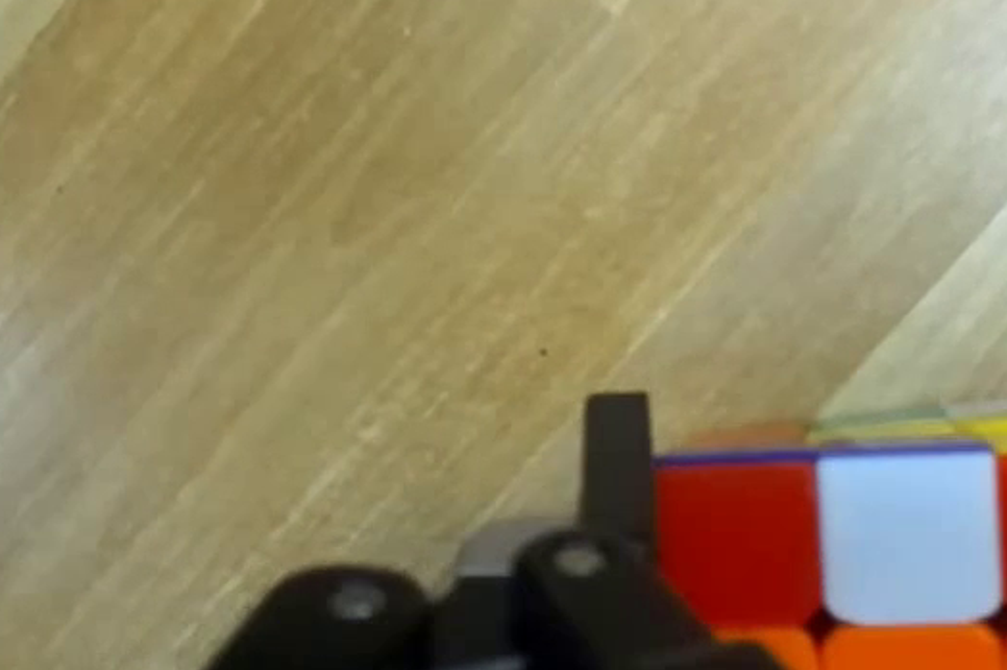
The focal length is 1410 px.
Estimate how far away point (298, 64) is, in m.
0.21
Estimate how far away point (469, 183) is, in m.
0.21
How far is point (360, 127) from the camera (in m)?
0.21
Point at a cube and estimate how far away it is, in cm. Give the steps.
Position in the image: (909, 496)
Edges: (906, 445), (912, 624)
Span in pixels = sqrt((912 - 906)**2 + (624 - 445)**2) = 179 px
Physical span ~ 1.9 cm
Distance = focal length * physical span / span in pixels = 1410 * 1.9 / 179 = 15.0 cm
